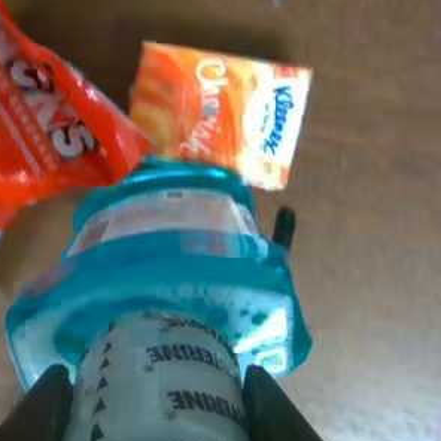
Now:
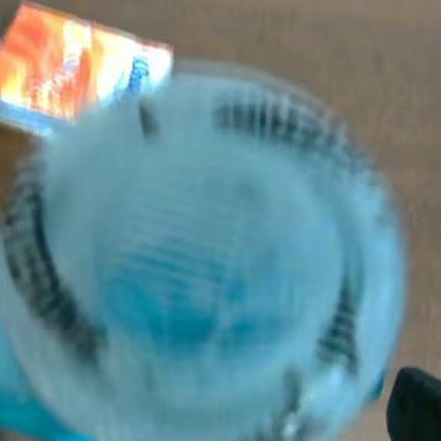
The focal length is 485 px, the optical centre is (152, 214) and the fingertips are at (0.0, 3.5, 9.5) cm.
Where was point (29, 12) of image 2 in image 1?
[156, 52]
